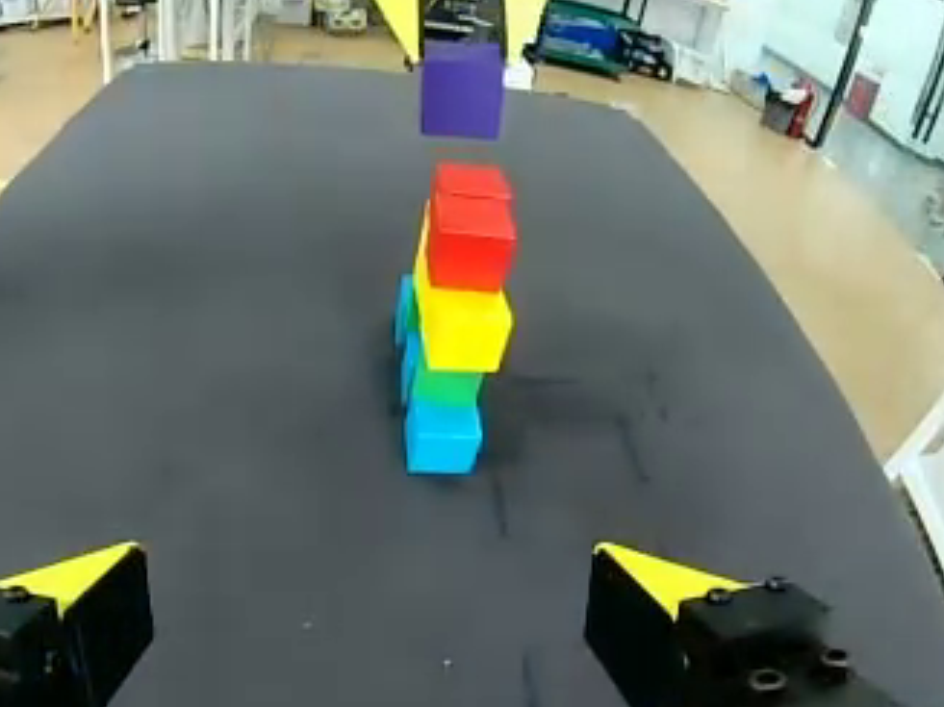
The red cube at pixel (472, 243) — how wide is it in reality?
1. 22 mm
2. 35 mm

2. 35 mm

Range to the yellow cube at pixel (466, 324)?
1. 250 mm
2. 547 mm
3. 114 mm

1. 250 mm

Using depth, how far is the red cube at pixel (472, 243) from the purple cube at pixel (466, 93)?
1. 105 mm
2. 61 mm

2. 61 mm

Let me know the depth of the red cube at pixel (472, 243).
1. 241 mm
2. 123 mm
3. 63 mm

1. 241 mm

